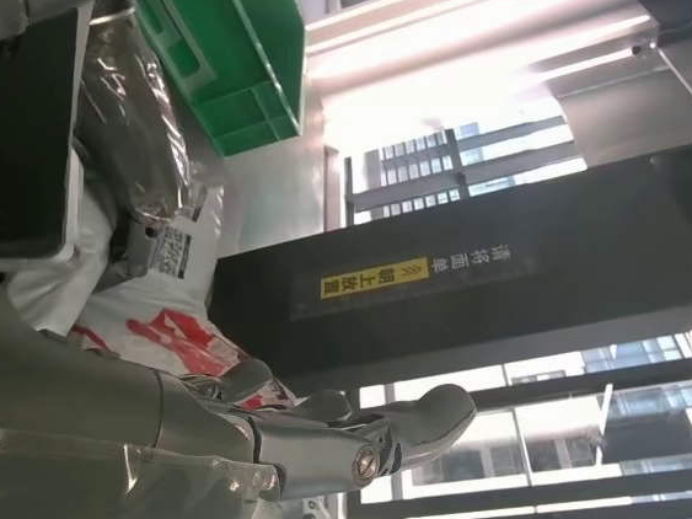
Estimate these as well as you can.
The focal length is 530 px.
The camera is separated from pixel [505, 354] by 39.9 cm.
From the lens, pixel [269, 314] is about 46.5 cm away.
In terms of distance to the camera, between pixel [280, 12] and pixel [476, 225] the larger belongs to pixel [280, 12].
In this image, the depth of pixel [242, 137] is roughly 66.2 cm.
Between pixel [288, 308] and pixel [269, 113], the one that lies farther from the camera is pixel [269, 113].
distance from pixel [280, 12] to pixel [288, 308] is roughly 54.2 cm
